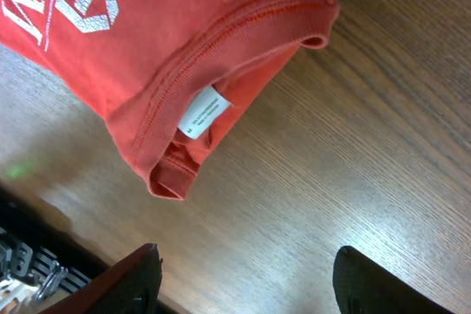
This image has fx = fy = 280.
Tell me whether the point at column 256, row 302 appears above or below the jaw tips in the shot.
below
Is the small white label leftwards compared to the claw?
yes
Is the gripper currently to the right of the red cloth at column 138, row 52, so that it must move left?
yes
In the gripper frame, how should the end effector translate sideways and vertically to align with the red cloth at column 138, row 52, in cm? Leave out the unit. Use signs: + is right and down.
-6.0, -5.9
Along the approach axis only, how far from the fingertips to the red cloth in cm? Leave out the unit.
9.0
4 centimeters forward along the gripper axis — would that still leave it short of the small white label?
yes
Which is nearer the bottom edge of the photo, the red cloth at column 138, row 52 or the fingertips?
the fingertips
